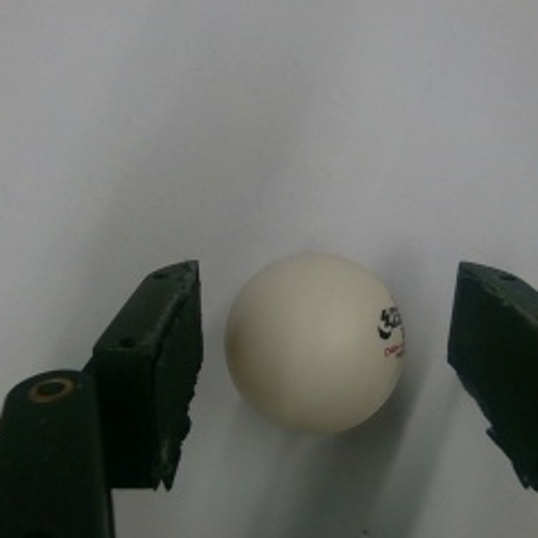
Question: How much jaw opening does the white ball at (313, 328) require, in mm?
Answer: 38

